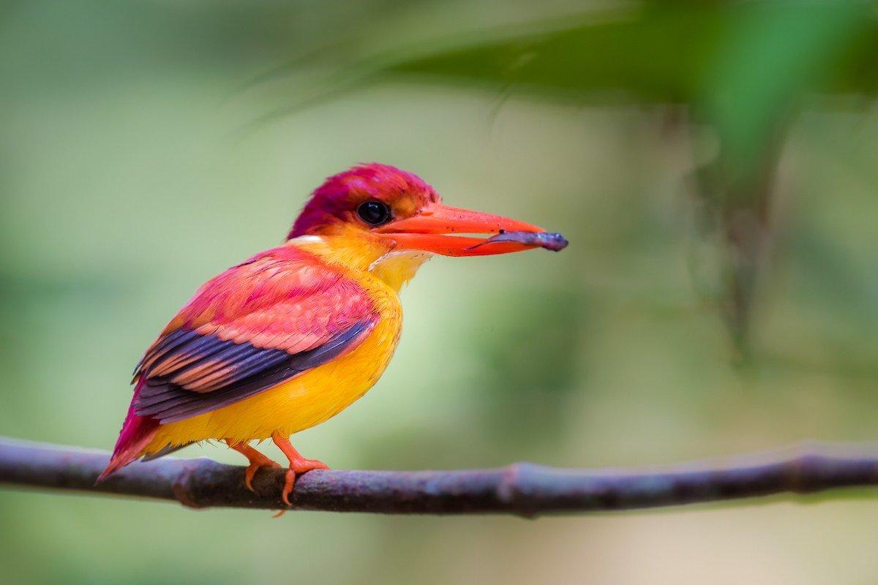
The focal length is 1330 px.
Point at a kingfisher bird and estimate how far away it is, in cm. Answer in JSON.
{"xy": [301, 321], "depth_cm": 29.8}
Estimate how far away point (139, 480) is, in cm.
32.7
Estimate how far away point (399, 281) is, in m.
0.311
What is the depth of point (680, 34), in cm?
36.2
